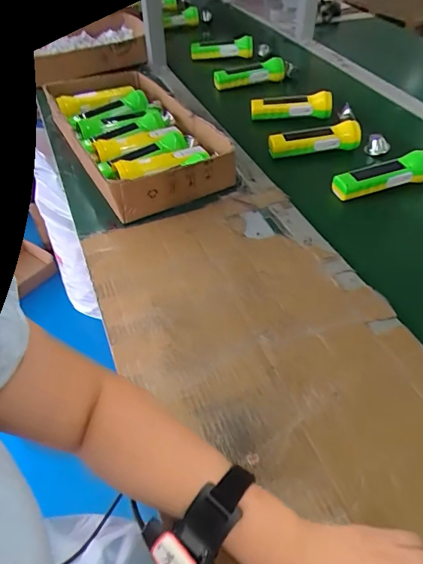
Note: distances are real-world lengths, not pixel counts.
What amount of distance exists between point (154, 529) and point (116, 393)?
0.378ft

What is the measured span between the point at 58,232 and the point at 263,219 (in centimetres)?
82.3

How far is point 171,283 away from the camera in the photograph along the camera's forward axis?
1.874 ft

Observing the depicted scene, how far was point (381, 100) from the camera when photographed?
3.152 ft

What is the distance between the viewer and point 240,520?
318 millimetres

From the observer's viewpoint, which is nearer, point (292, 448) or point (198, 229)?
point (292, 448)

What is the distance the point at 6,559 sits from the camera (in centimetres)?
22.5

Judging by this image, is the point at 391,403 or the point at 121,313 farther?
the point at 121,313

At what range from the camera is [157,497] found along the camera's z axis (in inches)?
14.07

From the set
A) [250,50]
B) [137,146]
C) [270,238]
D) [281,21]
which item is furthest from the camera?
[281,21]

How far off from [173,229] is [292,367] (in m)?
0.287

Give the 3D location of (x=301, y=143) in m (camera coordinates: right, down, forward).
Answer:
(0.161, -0.247, 0.751)

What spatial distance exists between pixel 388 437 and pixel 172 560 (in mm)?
232

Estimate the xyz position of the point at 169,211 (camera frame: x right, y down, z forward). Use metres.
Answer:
(-0.066, -0.112, 0.666)

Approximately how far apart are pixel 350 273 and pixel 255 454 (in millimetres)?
281

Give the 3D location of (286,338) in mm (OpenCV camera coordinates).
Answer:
(89, 67, 499)

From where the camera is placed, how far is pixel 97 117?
807mm

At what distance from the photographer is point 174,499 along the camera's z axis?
351 millimetres

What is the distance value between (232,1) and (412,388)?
1418mm

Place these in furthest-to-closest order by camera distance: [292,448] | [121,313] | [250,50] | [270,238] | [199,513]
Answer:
[250,50]
[270,238]
[121,313]
[292,448]
[199,513]

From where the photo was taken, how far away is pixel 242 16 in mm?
1398

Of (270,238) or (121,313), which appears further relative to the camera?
(270,238)

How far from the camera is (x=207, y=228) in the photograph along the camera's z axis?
63.9cm
